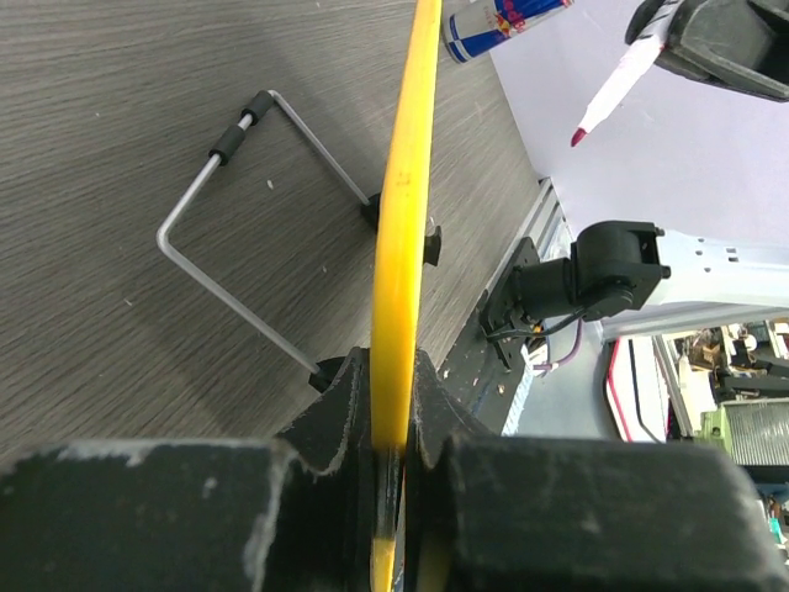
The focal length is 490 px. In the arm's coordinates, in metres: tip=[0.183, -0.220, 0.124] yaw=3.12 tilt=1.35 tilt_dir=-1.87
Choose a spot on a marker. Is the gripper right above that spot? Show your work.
Marker: pixel (647, 46)
Going straight down, the gripper lands at: (184, 394)
Offset right in the image ≈ 0.050 m
Offset up in the image ≈ 0.112 m
Image right, in the arm's axes = (cos(yaw), sin(yaw)) = (cos(3.12), sin(3.12)) = (-1.000, 0.022)
Image up, in the arm's axes = (-sin(yaw), cos(yaw)) = (-0.022, -1.000)
Move = offset right × image right + offset up × image up = 0.050 × (-1.000, 0.022) + 0.112 × (-0.022, -1.000) = (-0.052, -0.111) m
New position = tip + move = (0.183, -0.220) + (-0.052, -0.111) = (0.131, -0.331) m
Distance to move = √((-0.052)² + (-0.111)²) = 0.123 m
Lined up (within 0.02 m)? 0.123 ≥ 0.02, so no
